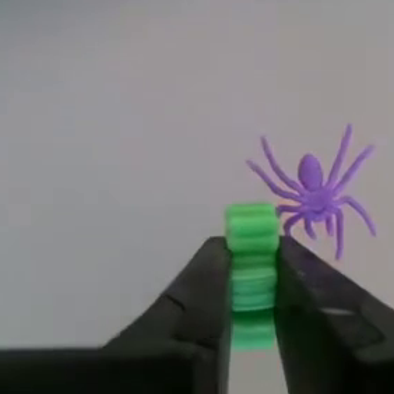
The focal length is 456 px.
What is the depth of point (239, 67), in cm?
20.0
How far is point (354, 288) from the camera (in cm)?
7.7
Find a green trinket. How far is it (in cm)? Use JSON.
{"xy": [252, 260], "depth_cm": 10.0}
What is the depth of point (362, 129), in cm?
20.2
